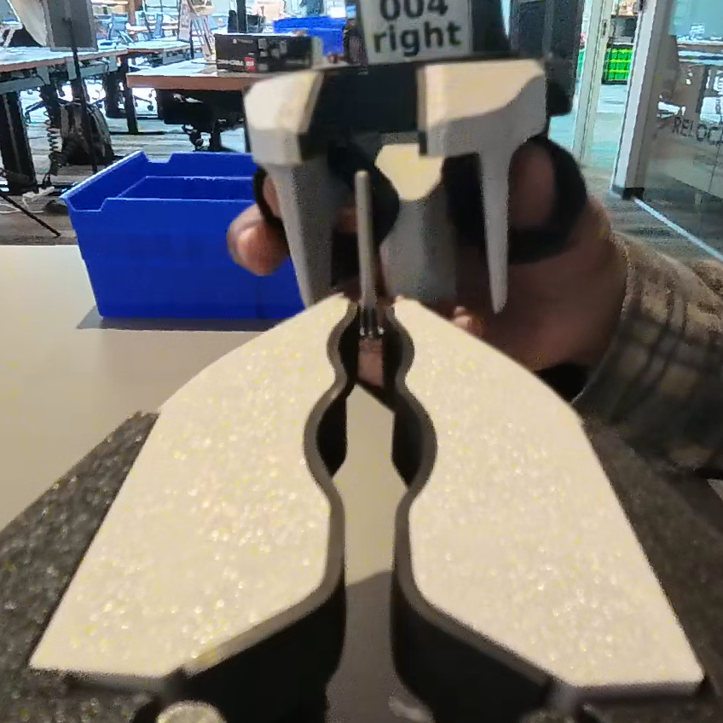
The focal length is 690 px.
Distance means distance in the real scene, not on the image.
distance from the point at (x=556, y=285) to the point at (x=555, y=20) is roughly 1.713 metres
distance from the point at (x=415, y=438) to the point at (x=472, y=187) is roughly 0.082 metres
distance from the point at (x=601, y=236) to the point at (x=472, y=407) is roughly 0.176 metres
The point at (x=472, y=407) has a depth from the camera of 0.097 metres.
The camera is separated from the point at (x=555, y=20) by 1.687 metres.
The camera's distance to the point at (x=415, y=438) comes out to 0.101 metres.
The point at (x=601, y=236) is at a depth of 0.249 metres.
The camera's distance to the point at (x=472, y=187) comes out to 0.161 metres.
